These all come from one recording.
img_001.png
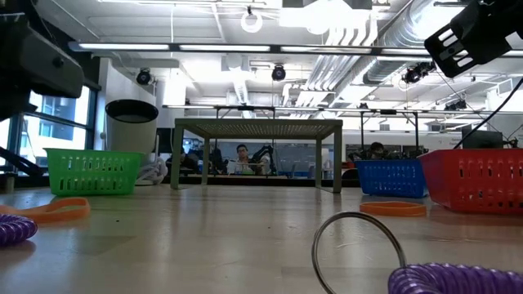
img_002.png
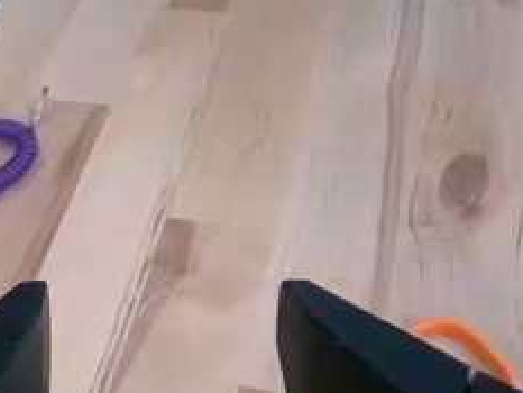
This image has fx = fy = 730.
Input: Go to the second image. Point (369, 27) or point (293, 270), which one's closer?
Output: point (293, 270)
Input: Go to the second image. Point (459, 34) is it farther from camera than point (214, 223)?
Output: Yes
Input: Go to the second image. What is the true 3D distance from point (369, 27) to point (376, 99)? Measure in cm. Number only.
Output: 4.6
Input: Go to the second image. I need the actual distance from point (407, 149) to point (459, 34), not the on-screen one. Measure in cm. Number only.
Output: 7.2
